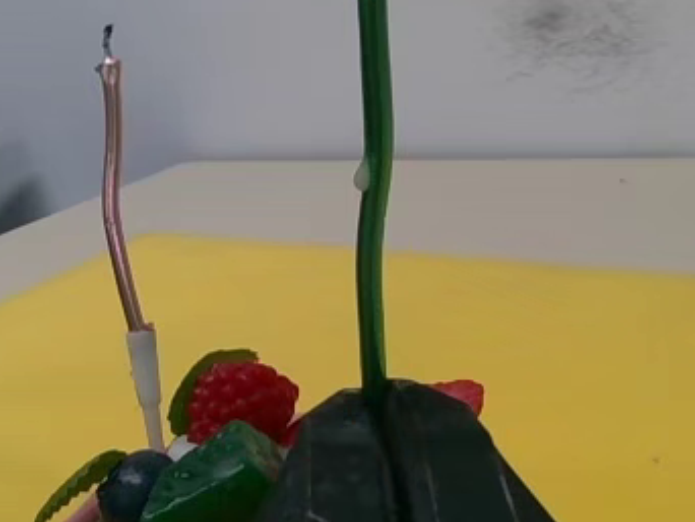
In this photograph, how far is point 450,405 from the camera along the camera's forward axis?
3.37 inches

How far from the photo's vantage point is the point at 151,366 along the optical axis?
0.147 metres

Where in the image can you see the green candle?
[374,131]

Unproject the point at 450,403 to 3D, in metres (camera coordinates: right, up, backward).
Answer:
(0.011, -0.016, -0.086)

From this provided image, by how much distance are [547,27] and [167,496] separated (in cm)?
62.3

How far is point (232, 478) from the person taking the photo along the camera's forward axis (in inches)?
4.46

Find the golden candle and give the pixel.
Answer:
[114,232]

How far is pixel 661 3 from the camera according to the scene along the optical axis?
609 millimetres

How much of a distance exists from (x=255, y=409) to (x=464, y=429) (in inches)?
2.52

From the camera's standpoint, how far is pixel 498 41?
2.276 feet

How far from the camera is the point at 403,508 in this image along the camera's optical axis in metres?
0.070

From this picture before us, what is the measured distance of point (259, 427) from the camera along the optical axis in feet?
0.448

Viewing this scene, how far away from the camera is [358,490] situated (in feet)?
0.229

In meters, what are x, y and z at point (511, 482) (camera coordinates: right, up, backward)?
(0.015, -0.020, -0.072)

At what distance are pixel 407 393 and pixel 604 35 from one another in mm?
615
